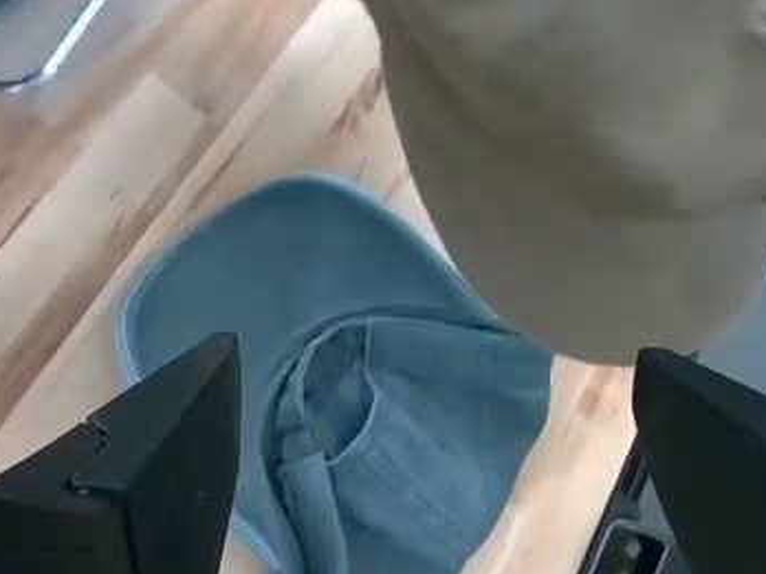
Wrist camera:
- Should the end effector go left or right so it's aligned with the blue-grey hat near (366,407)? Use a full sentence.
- The lateral correction needed for the blue-grey hat near (366,407) is to the left.
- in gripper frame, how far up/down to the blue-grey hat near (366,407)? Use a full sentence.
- The up/down offset of the blue-grey hat near (366,407) from the tool axis, in the gripper's own frame, is 137 mm down.
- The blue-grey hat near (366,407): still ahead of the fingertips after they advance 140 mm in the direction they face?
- yes
